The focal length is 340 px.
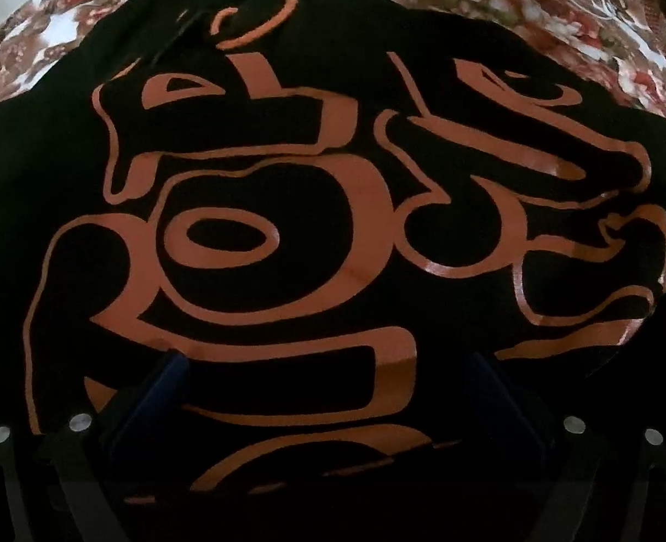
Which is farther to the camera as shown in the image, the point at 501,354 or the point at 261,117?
the point at 261,117

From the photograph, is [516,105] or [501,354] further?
[516,105]

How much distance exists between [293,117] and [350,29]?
91 millimetres

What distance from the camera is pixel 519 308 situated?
110 millimetres

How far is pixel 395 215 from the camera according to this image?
0.116m

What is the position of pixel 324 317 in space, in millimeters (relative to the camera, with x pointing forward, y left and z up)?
(106, 3, -15)

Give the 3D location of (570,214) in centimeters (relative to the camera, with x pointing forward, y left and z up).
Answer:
(12.6, -11.1, 2.5)

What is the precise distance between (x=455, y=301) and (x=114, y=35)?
0.315 m

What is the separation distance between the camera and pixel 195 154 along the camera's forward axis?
0.410ft

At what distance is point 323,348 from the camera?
0.103 meters

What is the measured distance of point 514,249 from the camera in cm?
11.7

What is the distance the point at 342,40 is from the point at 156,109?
0.347 ft

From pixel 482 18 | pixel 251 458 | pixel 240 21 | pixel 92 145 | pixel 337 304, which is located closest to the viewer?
pixel 251 458

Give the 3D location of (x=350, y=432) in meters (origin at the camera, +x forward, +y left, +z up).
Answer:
(0.093, -0.005, -0.049)

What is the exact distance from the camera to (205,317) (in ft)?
0.344

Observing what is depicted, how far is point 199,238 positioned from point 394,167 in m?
0.077

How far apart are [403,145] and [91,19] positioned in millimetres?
432

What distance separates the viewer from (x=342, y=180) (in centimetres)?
11.8

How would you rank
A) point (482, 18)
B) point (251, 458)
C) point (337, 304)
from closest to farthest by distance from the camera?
point (251, 458), point (337, 304), point (482, 18)

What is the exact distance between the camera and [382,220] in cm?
11.5

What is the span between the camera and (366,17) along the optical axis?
16.9 centimetres

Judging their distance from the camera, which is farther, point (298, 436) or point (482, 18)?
point (482, 18)

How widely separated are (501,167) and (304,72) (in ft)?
0.326
